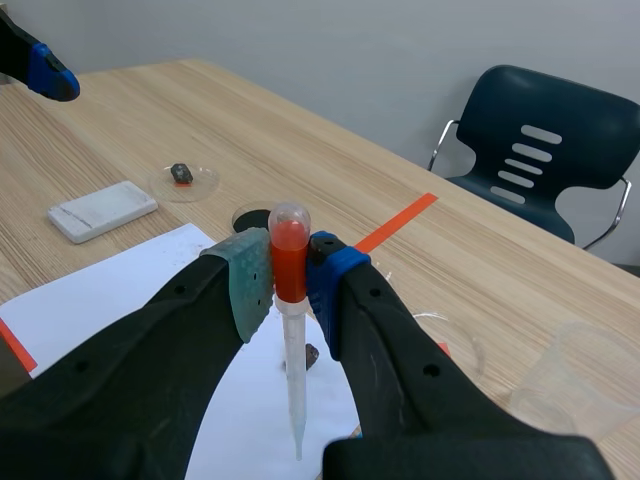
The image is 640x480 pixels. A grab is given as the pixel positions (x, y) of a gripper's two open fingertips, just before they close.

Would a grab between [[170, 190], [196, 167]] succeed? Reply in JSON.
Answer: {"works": true}

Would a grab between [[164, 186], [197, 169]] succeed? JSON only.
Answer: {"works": true}

